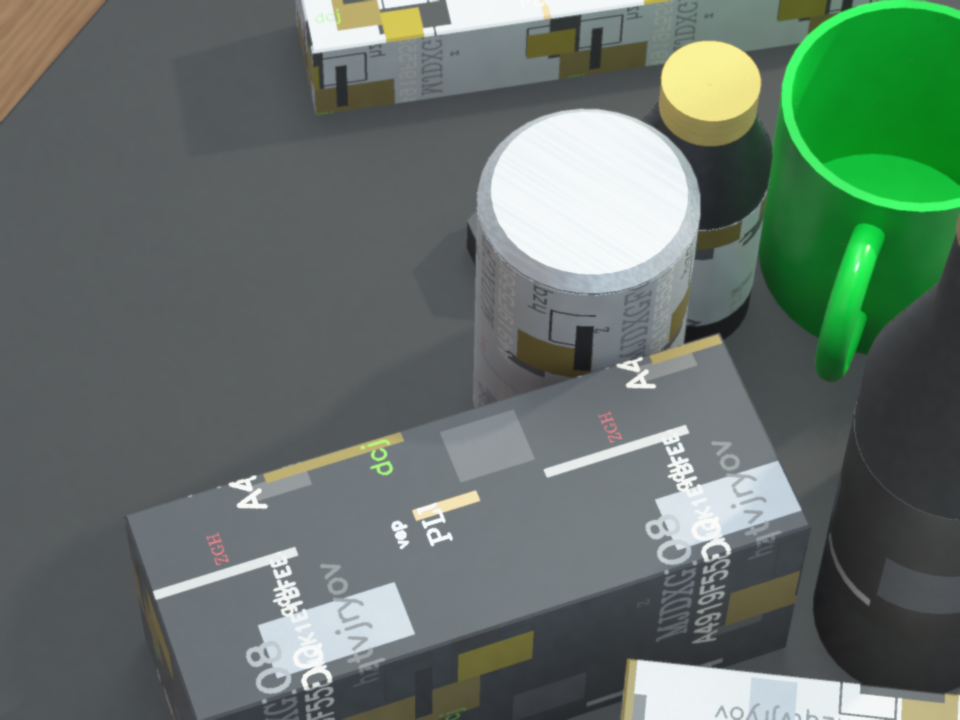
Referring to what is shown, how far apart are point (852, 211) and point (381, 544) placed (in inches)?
7.40

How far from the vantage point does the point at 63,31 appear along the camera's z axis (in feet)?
6.458

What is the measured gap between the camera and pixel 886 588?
3.032 ft

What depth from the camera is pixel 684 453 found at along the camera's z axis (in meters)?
0.928

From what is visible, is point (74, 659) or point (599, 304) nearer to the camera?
point (599, 304)

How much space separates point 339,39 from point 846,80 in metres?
0.171

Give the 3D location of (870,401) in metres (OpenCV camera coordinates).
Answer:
(0.108, 0.011, 0.870)

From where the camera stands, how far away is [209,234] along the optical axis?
1.064 meters

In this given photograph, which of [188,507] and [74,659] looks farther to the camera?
[74,659]

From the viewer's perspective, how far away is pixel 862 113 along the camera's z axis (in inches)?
41.67

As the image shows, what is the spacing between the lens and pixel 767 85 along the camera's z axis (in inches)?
43.28

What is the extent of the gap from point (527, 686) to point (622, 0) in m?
0.259

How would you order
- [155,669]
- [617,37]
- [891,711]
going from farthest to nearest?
[617,37] > [155,669] > [891,711]

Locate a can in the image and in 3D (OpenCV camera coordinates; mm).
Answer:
[580, 250], at (29, -32, 916)

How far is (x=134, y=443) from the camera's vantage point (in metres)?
1.021

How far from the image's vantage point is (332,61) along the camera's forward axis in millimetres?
1065

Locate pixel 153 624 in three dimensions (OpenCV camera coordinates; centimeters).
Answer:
(-9.7, 7.8, 92.9)

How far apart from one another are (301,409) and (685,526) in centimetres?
16.6
